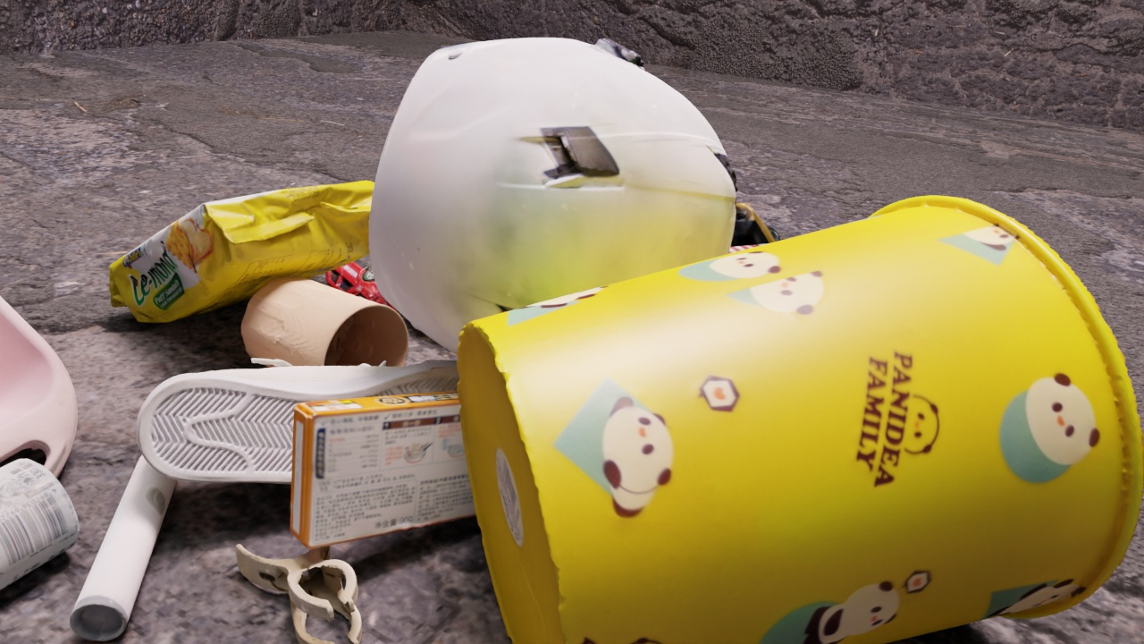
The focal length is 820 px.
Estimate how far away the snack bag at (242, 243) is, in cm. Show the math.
Edges: (110, 286), (370, 206)
True size ≈ 23.5 cm
Apparent size = √((370 − 110)² + (286 − 206)²) = 272 px
Distance from the camera = focal length × true size / apparent size = 820 × 23.5 / 272 = 70.8 cm
